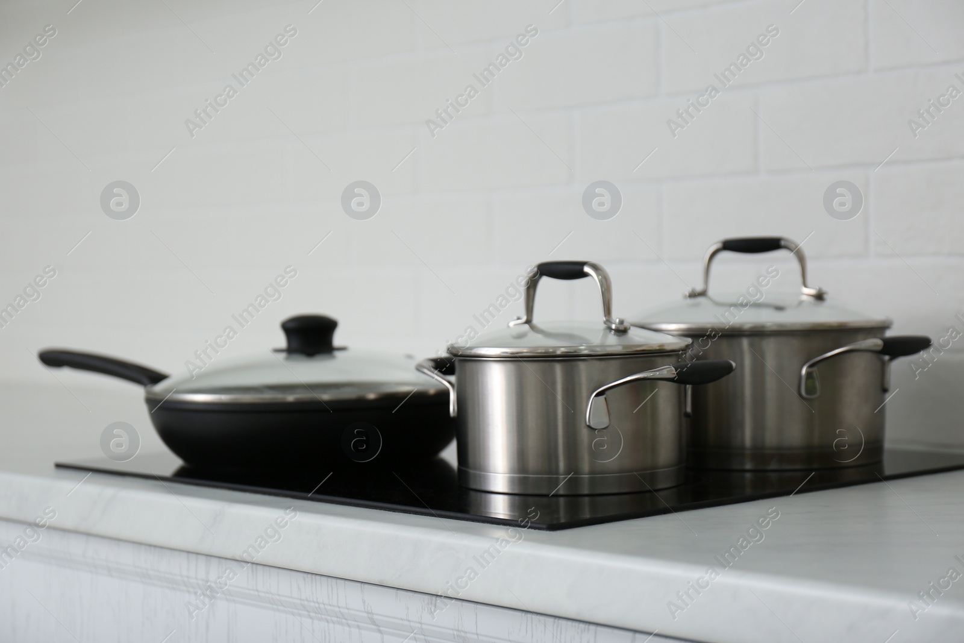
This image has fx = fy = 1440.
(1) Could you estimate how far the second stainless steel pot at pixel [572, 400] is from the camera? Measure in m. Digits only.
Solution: 1.13
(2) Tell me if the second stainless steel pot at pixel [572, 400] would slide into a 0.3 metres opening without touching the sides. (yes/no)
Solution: yes
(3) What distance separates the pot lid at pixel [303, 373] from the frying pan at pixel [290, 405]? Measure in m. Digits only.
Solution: 0.06
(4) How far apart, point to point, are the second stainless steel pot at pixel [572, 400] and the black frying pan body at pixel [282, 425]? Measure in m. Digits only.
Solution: 0.28
